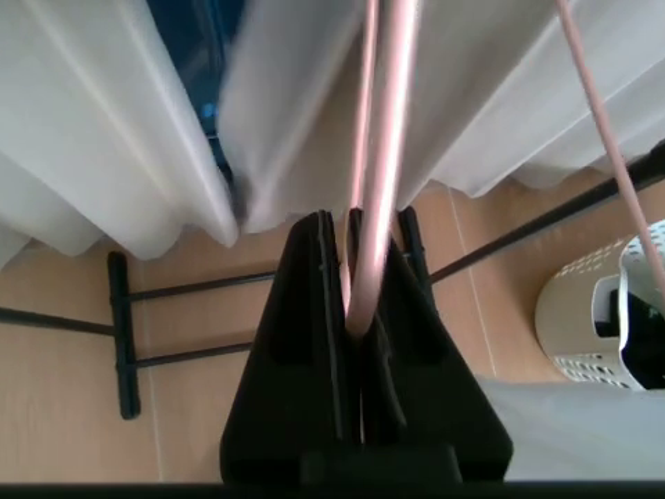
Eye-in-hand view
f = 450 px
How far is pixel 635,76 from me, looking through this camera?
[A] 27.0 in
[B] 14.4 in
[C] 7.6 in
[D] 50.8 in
[A] 27.0 in
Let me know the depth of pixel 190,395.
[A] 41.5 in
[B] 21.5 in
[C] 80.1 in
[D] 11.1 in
[A] 41.5 in
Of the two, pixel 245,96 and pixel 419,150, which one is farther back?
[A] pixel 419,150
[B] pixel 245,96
[A] pixel 419,150
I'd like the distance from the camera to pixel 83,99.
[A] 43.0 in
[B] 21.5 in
[B] 21.5 in
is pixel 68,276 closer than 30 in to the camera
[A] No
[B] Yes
[A] No
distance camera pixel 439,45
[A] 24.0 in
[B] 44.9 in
[A] 24.0 in
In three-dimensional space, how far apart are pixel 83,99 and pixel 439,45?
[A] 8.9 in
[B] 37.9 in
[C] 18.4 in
[C] 18.4 in
